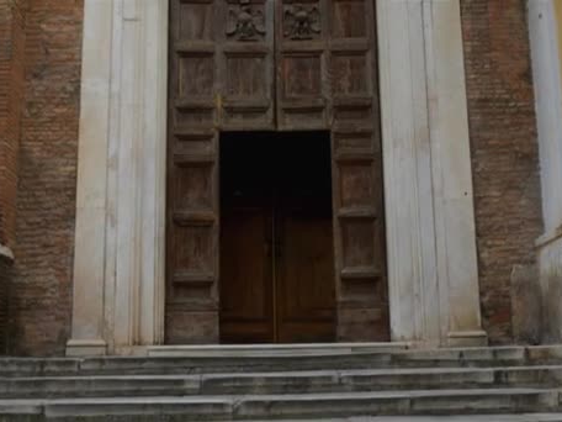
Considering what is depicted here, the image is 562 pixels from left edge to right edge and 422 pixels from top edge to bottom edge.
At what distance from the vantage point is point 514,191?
7238 millimetres

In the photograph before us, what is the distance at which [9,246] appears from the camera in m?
6.96

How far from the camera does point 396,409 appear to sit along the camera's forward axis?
4969mm

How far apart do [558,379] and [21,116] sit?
505 cm

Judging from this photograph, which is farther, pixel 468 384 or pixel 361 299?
pixel 361 299

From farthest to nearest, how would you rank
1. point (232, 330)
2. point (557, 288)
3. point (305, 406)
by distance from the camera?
point (232, 330)
point (557, 288)
point (305, 406)

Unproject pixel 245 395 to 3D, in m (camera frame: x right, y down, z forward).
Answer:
(-0.23, 1.20, 5.22)

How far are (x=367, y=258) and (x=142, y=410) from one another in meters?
3.09

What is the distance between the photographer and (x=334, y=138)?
7.60 meters

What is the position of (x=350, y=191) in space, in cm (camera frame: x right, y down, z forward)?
(65, -18, 753)

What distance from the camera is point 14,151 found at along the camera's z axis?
7123 millimetres

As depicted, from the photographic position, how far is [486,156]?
7310mm

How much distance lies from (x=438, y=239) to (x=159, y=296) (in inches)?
99.2

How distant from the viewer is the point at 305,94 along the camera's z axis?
25.2ft

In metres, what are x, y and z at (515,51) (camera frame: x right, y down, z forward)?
(2.19, -1.49, 7.50)

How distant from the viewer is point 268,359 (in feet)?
19.4

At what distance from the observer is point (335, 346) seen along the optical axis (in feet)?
21.8

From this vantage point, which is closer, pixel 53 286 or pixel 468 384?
pixel 468 384

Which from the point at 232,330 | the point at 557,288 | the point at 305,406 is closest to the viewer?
the point at 305,406

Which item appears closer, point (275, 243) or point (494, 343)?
point (494, 343)

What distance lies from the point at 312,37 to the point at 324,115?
32.0 inches

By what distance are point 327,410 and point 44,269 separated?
3.23 metres

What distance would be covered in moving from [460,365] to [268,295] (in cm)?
363
